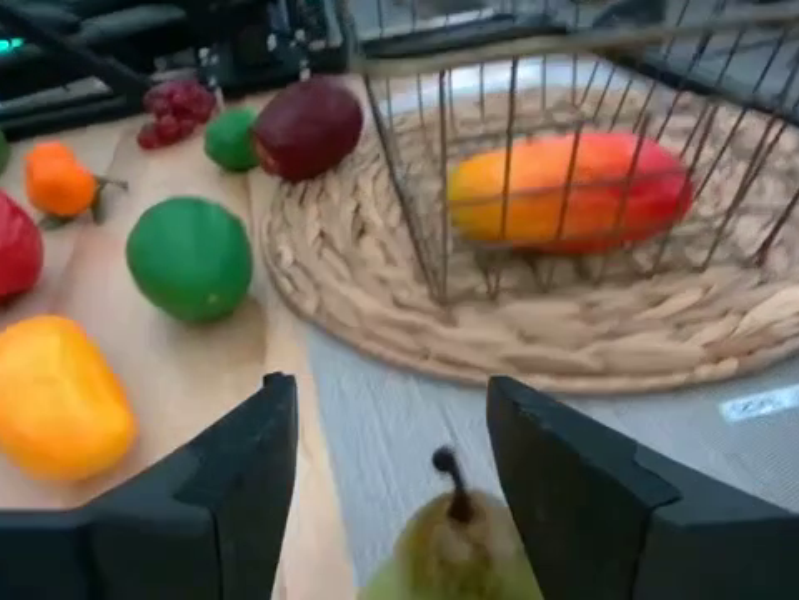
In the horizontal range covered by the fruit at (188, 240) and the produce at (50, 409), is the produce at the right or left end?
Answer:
Left
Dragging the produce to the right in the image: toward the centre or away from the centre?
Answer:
Toward the centre
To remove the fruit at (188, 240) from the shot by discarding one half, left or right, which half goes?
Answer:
Left
